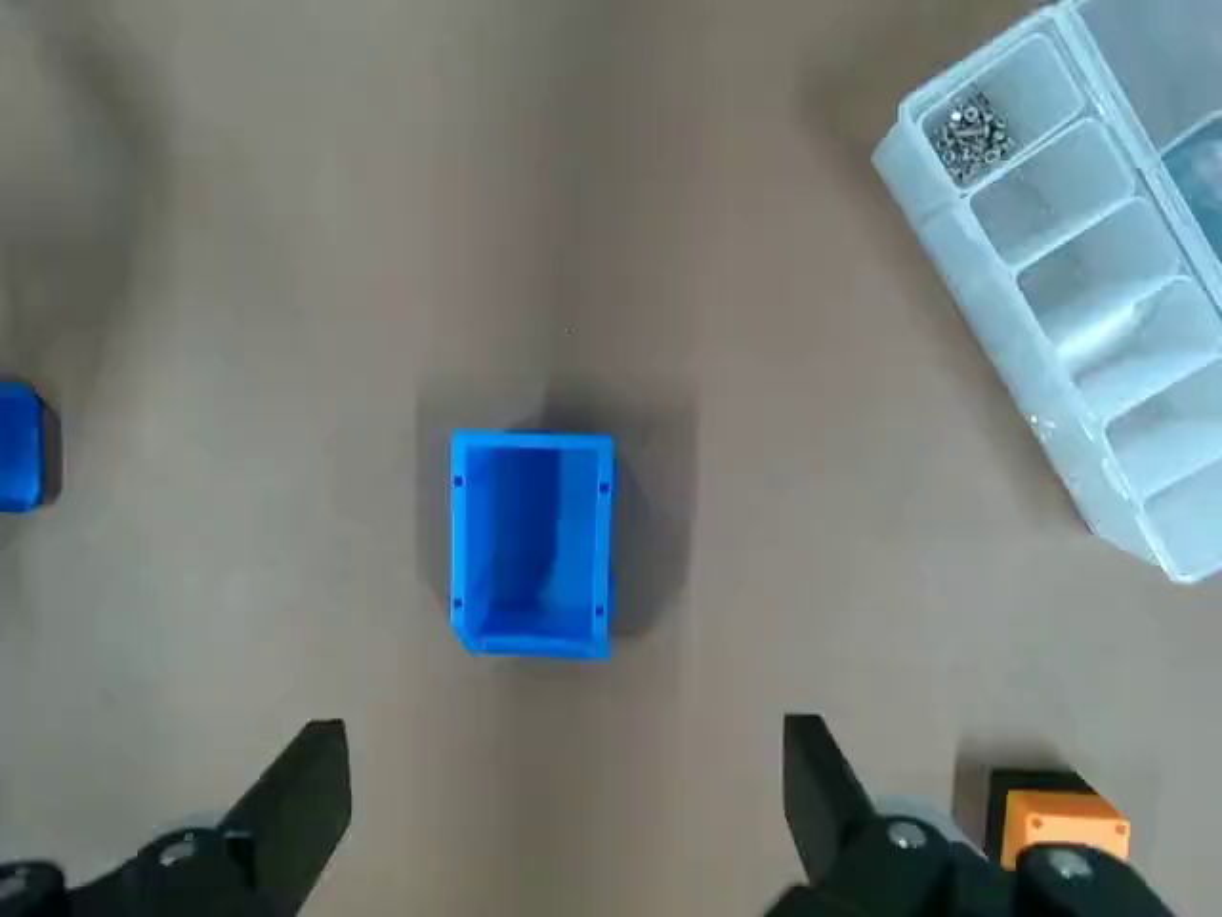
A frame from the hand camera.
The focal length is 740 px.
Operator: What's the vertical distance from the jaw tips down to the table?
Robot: 432 millimeters.
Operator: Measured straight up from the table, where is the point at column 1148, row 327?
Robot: 53 millimeters.
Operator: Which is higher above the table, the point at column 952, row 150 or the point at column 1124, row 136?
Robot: The point at column 1124, row 136.
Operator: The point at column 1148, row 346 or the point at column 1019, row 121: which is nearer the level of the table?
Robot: The point at column 1019, row 121.
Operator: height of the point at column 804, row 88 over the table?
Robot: 0 millimeters.
